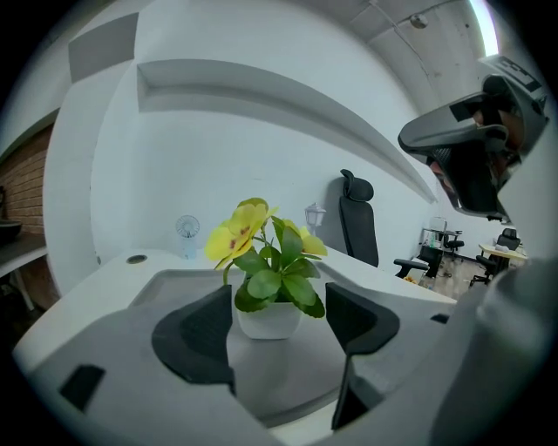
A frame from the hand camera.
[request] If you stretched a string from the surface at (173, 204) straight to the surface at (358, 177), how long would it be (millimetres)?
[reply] It comes to 1081 millimetres.
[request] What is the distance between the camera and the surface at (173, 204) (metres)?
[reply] 0.443 metres.
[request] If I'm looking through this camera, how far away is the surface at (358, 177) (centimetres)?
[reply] I'd estimate 82.1 centimetres.
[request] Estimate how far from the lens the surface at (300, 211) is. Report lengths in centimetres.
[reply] 67.6 centimetres.
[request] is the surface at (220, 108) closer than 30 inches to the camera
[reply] Yep.
